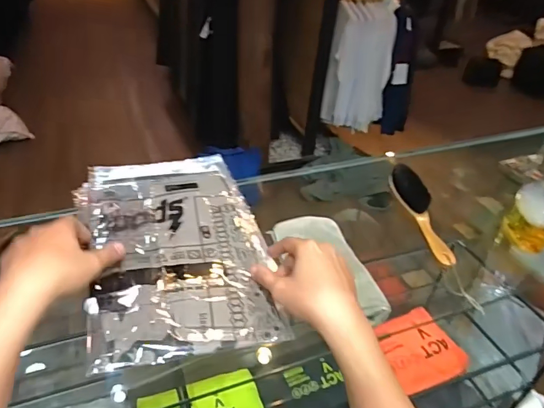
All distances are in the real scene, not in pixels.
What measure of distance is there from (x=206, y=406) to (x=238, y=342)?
0.690 m

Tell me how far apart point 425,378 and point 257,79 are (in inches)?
73.09

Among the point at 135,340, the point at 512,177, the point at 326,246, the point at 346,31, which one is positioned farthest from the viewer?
the point at 346,31

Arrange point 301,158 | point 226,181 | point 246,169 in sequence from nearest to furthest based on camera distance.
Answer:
point 226,181 < point 246,169 < point 301,158

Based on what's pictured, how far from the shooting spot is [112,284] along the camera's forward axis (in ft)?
1.579

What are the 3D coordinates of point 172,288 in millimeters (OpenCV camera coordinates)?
(-112, 95, 469)

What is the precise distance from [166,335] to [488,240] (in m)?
1.153

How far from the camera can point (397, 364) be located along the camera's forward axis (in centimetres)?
119.7

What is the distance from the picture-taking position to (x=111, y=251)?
46.3cm

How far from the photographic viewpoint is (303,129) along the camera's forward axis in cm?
282.4

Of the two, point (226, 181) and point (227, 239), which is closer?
point (227, 239)

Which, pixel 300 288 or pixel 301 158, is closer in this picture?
pixel 300 288

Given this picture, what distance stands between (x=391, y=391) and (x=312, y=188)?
2383mm

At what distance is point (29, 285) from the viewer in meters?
0.360

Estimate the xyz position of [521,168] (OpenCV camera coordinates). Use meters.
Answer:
(0.717, -0.101, 1.265)

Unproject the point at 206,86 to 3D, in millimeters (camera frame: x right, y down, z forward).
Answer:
(-419, -751, 2681)

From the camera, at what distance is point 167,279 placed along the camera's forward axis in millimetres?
477

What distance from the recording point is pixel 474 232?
1.327 metres

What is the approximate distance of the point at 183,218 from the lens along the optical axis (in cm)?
57.3

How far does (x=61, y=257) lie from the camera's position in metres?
0.392

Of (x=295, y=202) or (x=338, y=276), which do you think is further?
(x=295, y=202)

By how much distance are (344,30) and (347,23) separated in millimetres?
40

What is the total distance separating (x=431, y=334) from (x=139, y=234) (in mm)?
998
